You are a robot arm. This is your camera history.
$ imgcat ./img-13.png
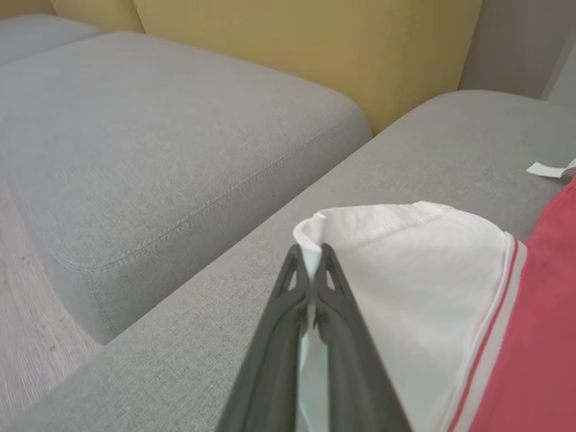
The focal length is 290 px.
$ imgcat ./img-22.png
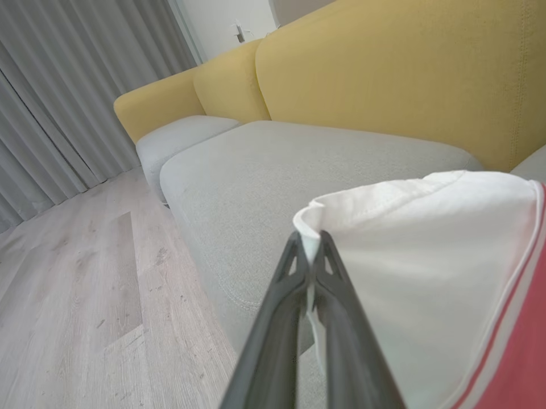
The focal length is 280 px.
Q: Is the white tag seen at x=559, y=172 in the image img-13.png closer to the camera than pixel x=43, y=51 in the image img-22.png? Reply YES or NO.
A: YES
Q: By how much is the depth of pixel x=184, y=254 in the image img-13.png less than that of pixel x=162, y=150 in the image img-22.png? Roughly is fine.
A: 1.11m
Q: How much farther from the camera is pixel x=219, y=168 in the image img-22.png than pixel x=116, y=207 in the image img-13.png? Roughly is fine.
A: 0.45m
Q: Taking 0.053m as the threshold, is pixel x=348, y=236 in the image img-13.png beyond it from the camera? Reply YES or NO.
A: YES
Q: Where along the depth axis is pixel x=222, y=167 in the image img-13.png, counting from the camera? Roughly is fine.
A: ~0.42m
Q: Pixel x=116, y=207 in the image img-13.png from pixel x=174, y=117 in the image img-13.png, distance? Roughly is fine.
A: ~0.19m
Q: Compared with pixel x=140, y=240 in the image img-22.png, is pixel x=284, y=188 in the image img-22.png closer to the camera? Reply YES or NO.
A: YES
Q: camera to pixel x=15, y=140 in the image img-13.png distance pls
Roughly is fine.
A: ~0.55m
